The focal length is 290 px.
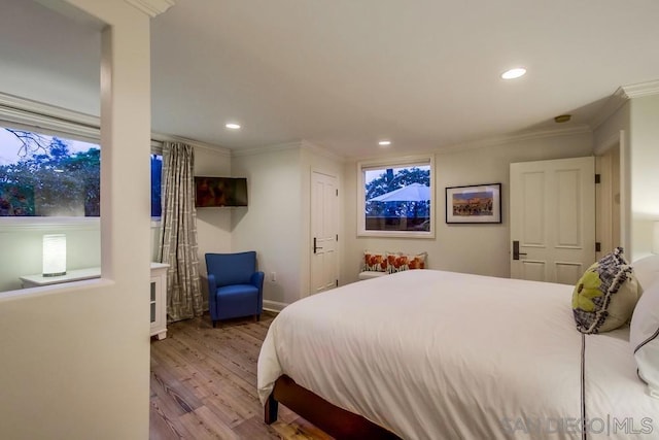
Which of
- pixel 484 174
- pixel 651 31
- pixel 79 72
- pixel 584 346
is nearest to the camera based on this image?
pixel 584 346

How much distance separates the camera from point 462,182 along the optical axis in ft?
13.4

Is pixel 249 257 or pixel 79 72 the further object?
pixel 249 257

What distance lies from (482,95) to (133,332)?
292cm

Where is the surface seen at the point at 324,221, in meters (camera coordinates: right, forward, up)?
(-0.07, 4.50, -0.02)

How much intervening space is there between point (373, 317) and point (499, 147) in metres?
3.35

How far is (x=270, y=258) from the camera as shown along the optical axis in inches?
166

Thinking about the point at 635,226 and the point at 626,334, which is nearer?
the point at 626,334

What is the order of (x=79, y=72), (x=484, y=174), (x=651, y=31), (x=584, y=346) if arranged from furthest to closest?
(x=484, y=174) > (x=79, y=72) > (x=651, y=31) > (x=584, y=346)

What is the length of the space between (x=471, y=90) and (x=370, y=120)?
102 cm

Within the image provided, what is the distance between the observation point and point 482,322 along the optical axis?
149 centimetres

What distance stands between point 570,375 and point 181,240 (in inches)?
152

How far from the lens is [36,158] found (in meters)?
2.81

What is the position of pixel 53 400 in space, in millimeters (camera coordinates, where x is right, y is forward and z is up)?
(-1044, 1107, -681)

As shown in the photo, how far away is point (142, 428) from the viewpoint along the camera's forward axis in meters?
1.37

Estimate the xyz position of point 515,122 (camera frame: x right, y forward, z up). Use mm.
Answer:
(2003, 3160, 1054)

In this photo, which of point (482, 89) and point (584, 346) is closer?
point (584, 346)

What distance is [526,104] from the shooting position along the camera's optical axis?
268 centimetres

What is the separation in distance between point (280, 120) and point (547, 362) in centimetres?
291

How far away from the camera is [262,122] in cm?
320

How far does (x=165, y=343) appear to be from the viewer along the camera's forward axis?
301cm

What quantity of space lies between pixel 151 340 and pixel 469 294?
3098mm

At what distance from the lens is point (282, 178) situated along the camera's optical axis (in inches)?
162
